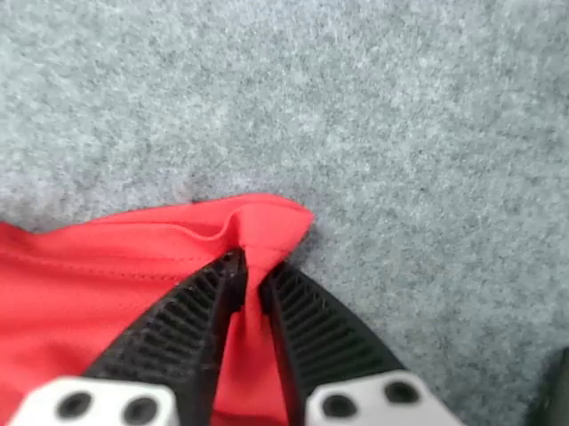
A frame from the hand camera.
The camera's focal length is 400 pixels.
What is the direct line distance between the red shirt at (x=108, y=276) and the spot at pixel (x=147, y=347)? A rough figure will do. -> 0.04 m
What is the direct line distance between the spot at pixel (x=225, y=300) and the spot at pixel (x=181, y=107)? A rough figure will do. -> 0.06 m
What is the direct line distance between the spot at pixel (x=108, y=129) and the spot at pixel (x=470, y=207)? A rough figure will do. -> 0.11 m
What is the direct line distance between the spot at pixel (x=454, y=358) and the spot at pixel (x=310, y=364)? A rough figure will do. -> 0.07 m
